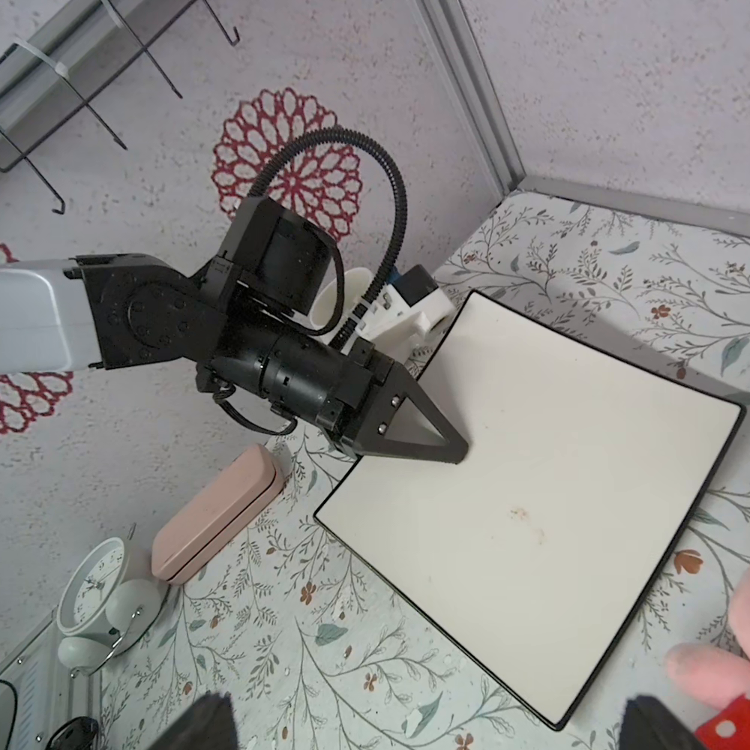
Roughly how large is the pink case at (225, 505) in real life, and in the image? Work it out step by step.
Real size: about 16.9 cm
Edges: (154, 574), (273, 460)
Size in the image = sqrt((273 - 154)^2 + (574 - 460)^2) = 165 px
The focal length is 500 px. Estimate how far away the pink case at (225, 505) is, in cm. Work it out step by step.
Depth = focal length * real size / size in the image = 500 * 16.9 / 165 = 51.2 cm
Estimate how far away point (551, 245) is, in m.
0.536
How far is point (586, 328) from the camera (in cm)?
44.6
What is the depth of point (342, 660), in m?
0.391
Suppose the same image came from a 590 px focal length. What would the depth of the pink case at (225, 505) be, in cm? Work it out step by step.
Depth = focal length * real size / size in the image = 590 * 16.9 / 165 = 60.4 cm
